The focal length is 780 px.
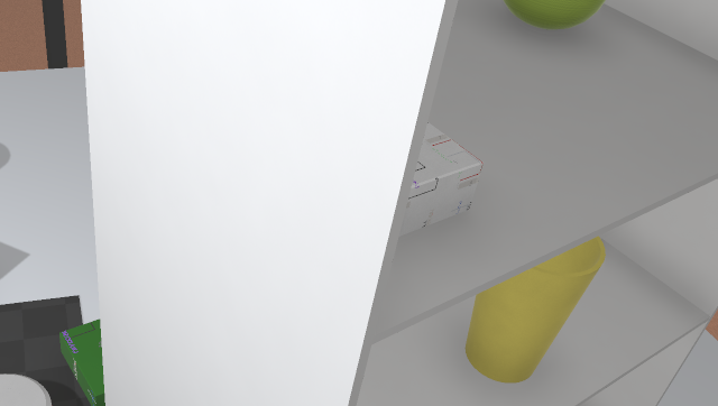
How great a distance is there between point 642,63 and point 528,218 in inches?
9.18

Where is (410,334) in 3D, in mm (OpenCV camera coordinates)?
(37, 96, 563)

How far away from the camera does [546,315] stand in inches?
19.36

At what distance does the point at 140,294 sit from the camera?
479 mm

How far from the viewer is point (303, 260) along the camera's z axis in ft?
1.021

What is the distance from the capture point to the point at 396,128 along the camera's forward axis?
0.244 metres

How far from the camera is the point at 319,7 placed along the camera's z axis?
0.258 m

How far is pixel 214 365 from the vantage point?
41.5cm

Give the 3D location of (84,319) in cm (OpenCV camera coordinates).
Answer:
(-27.7, 11.7, 77.4)

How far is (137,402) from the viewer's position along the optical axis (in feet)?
1.803

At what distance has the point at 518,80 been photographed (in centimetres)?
49.8

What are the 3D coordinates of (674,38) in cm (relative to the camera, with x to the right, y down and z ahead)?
(23.8, -12.4, 59.8)

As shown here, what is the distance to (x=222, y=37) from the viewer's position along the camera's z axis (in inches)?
12.33
